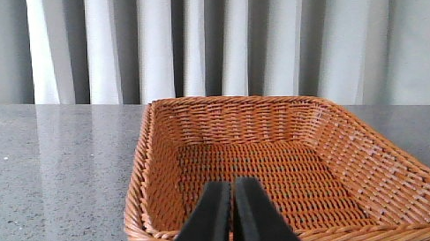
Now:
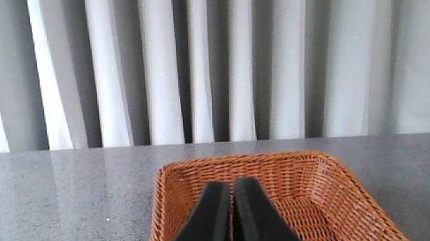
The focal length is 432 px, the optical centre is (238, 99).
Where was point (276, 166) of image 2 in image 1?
[270, 109]
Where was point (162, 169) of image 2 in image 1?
[152, 103]
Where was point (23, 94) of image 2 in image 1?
[11, 44]
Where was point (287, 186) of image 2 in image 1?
[280, 130]
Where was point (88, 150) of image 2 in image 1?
[75, 105]
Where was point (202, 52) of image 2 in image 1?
[197, 8]
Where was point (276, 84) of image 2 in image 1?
[272, 46]
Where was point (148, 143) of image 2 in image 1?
[138, 105]
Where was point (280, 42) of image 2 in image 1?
[277, 2]
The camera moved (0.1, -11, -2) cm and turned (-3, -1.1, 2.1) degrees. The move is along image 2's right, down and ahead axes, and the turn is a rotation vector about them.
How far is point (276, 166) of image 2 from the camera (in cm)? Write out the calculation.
In image 1: (270, 109)
Lens distortion: small
With the camera's turn undone = (270, 109) rotated by (3, 1.1, -2.1) degrees = (278, 85)
Shift in y = 85 - 166 = -81 px
Pixels from centre = 85 - 99 = -14 px
Depth = (focal length × move down - pixels from centre × move ahead) / shift = (432 × (-11) - (-14) × (-2)) / (-81) = (-4752 - 28) / (-81) = -4780 / (-81) = 59.0 cm
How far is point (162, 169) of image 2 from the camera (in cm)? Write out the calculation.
In image 1: (152, 103)
Lens distortion: small
With the camera's turn undone = (152, 103) rotated by (3, 1.1, -2.1) degrees = (160, 83)
Shift in y = 83 - 169 = -86 px
Pixels from centre = 83 - 99 = -16 px
Depth = (focal length × move down - pixels from centre × move ahead) / shift = (432 × (-11) - (-16) × (-2)) / (-86) = (-4752 - 32) / (-86) = -4784 / (-86) = 55.6 cm
